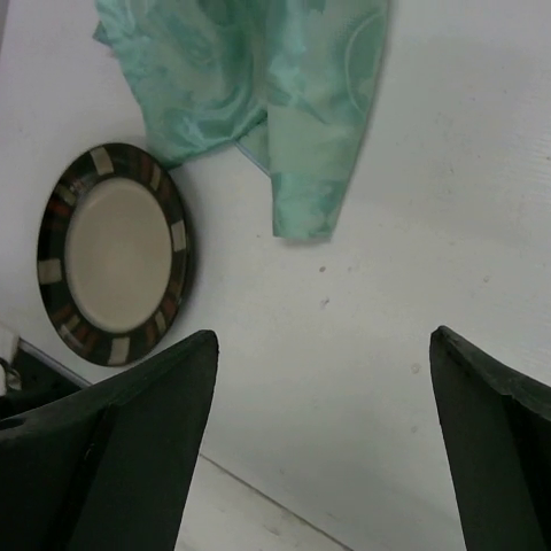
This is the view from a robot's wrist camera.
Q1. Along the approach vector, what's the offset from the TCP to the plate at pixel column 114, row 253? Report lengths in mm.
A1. 242 mm

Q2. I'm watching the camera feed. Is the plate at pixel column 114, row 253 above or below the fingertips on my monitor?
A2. above

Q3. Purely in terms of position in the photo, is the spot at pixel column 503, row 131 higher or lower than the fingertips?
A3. higher

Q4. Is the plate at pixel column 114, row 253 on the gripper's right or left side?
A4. left

